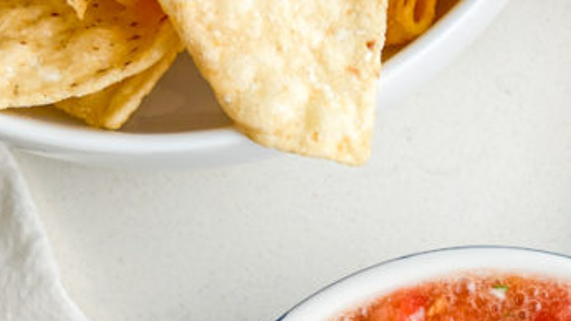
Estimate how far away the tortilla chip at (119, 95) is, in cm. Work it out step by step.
Edge pixels: (54, 109), (177, 54)
Actual size ≈ 2.5 cm
Size in pixels = √((177 - 54)² + (109 - 54)²) = 135 px
Focal length ≈ 2390 px
Distance = focal length × actual size / size in pixels = 2390 × 2.5 / 135 = 44.3 cm
